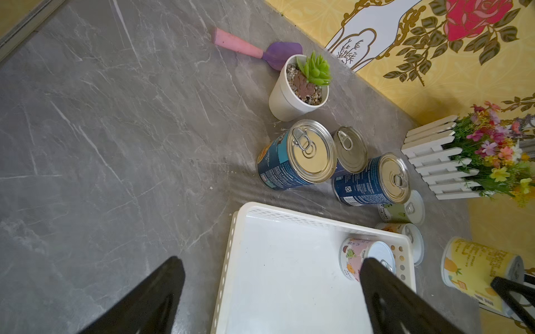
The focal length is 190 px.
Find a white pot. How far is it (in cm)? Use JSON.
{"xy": [287, 107], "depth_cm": 32.9}
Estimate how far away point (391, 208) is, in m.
0.425
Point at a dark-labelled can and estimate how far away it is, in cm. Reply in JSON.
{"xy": [376, 186], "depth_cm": 31.3}
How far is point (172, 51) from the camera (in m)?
0.316
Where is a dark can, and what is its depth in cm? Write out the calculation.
Pixel: (352, 149)
Edges: (349, 126), (350, 172)
Size in pixels = √((350 - 349)² + (172 - 126)²) = 46 px
Actual size ≈ 7.2 cm
Depth = focal length × actual size / size in pixels = 190 × 7.2 / 46 = 29.7 cm
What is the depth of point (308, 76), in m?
0.306
